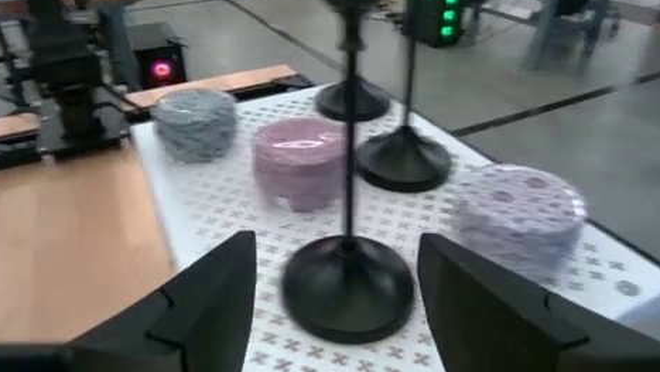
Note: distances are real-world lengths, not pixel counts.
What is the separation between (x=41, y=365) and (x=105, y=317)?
1.397 ft

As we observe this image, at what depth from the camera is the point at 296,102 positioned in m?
0.422

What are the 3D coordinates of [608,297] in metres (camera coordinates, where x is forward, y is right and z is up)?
(0.234, 0.136, -0.054)

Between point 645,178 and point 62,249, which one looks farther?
point 645,178

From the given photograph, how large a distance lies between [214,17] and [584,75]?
3.046 metres

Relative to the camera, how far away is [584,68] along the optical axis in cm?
318.1

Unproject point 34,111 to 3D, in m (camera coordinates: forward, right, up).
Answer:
(0.726, -0.493, 0.125)

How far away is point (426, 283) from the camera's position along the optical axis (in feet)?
0.336

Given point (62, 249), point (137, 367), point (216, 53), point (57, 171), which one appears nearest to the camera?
point (137, 367)

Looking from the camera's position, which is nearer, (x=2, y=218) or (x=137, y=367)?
(x=137, y=367)

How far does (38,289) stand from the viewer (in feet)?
1.402

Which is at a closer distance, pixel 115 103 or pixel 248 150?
pixel 248 150

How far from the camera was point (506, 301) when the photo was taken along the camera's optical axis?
7.3 cm

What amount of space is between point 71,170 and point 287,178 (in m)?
0.465

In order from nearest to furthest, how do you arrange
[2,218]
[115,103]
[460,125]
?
[2,218]
[115,103]
[460,125]

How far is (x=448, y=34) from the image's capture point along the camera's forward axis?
3505mm

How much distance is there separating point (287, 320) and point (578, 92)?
3.112 metres

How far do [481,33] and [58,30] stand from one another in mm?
3720

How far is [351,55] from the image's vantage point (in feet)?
0.549

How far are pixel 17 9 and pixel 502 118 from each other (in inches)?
90.70

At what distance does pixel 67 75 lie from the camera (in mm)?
584

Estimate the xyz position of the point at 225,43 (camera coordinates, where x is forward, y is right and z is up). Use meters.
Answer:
(3.556, -0.831, 1.132)

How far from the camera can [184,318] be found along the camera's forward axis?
64mm
